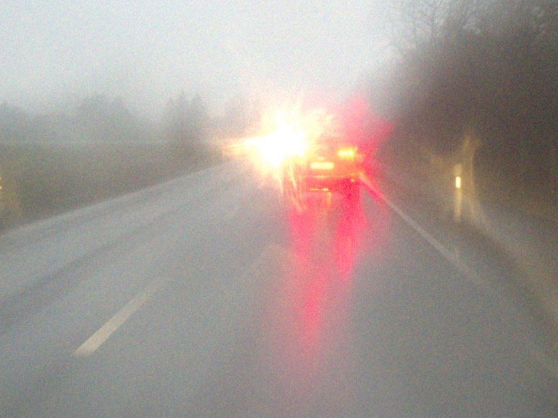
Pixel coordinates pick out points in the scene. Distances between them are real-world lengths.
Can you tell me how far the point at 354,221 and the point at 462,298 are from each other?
4.15 meters

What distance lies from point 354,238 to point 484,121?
84.1ft

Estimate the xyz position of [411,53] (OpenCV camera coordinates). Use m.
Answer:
(7.40, -8.21, 59.33)

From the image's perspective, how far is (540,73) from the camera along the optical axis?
31431 millimetres

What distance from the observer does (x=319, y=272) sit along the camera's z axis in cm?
2382

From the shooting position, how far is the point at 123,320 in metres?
8.98

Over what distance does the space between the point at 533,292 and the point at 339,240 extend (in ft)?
41.9

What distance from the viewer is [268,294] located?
424 inches

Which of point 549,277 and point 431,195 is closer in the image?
point 549,277

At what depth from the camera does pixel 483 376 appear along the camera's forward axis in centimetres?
712

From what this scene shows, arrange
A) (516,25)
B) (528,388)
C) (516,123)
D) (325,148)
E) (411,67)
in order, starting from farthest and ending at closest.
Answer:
(411,67)
(516,123)
(516,25)
(325,148)
(528,388)

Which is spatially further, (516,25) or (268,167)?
(516,25)

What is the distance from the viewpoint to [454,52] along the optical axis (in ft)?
169

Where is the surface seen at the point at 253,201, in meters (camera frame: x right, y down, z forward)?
(-0.55, -0.15, 23.84)

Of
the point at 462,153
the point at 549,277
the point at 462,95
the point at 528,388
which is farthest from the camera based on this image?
the point at 462,95

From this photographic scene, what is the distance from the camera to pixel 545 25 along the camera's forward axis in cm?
3023

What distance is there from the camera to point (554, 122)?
35075 millimetres

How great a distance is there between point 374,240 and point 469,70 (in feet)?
95.8

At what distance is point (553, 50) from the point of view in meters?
29.7

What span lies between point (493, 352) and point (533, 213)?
18330mm

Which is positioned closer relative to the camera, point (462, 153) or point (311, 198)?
point (462, 153)

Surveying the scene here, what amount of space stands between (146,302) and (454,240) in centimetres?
812

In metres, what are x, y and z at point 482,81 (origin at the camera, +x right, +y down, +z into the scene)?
(9.85, -5.85, 51.40)
